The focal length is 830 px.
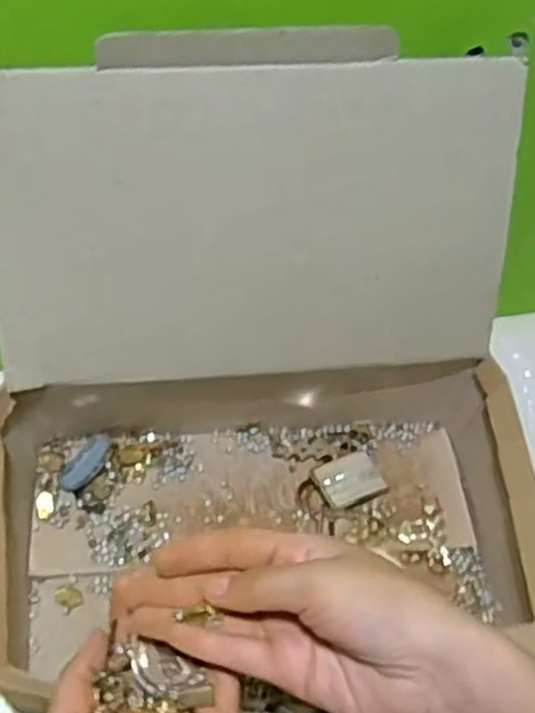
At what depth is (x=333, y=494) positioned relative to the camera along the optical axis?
1.914ft

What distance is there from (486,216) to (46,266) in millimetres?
266

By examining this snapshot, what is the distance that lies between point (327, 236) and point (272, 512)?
0.668 ft

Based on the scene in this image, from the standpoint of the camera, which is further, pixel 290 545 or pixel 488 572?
pixel 488 572

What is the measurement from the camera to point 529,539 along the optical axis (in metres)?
0.493

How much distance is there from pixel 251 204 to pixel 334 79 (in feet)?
0.287

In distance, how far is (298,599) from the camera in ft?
1.091

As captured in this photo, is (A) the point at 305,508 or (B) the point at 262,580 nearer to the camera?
(B) the point at 262,580

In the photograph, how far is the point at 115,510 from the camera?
1.918 feet

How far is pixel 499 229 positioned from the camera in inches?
19.98

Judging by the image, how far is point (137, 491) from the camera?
1.952 feet

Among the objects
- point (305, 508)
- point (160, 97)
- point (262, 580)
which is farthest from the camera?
point (305, 508)

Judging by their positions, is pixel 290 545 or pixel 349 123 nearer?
pixel 290 545

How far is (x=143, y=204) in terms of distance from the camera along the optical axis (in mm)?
493

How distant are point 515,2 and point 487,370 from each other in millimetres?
225

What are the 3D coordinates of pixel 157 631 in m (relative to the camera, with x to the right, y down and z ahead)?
(-0.047, 0.118, 0.352)

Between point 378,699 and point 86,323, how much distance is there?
0.292 m

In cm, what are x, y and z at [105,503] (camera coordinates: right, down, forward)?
(-11.5, 10.5, 58.6)

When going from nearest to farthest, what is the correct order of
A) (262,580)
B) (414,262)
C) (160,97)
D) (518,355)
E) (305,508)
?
(262,580) < (160,97) < (414,262) < (305,508) < (518,355)

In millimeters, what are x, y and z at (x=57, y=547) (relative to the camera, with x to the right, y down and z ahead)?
(-145, 132, 569)

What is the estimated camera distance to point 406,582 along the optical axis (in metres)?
0.329

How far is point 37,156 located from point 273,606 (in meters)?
0.280

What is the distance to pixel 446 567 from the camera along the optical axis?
1.871 feet
